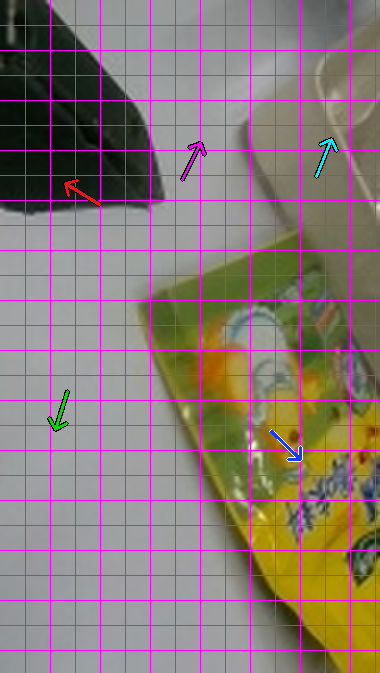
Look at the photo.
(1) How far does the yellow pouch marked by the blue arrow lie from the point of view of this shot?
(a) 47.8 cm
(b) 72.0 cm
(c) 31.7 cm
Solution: (c) 31.7 cm
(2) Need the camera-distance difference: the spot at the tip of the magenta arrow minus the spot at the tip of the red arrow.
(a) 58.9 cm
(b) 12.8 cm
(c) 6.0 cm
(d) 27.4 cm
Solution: (d) 27.4 cm
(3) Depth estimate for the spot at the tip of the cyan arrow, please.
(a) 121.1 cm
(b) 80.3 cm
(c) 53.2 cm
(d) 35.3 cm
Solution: (d) 35.3 cm
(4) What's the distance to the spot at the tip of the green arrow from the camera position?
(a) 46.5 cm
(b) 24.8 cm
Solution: (b) 24.8 cm
